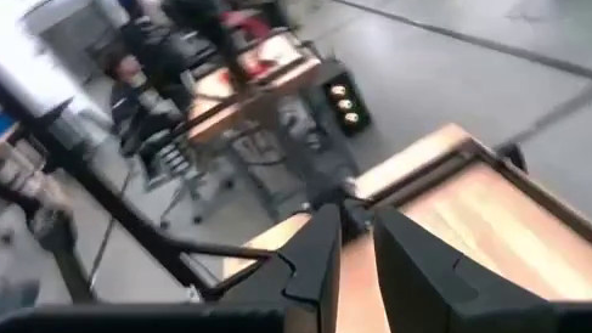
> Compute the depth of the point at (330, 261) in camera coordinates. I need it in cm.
7.3 cm
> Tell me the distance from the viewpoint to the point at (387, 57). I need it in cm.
377.2 cm
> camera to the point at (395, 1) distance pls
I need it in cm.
495.6 cm
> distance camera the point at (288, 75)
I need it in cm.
208.3 cm
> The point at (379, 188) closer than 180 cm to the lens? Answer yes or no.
yes
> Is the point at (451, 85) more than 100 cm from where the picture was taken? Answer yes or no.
yes
